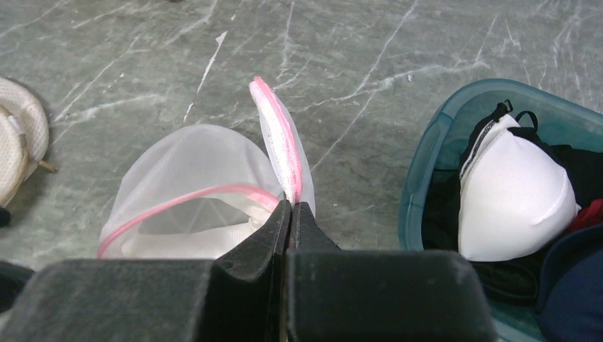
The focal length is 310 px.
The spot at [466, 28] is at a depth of 17.5 in.
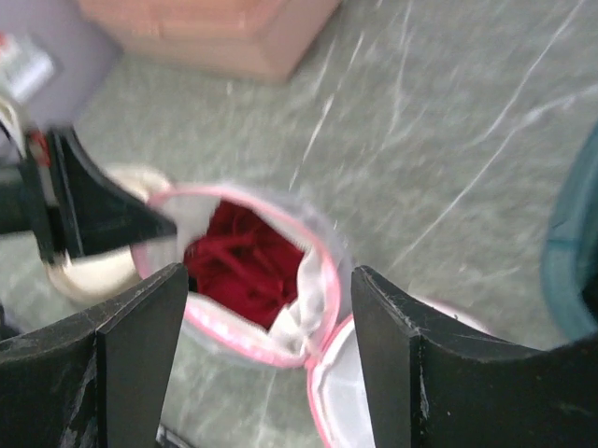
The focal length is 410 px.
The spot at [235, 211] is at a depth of 14.0 in.
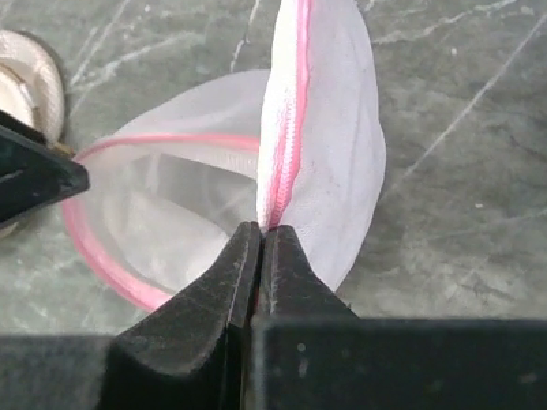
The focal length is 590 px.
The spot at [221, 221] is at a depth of 16.0 in.
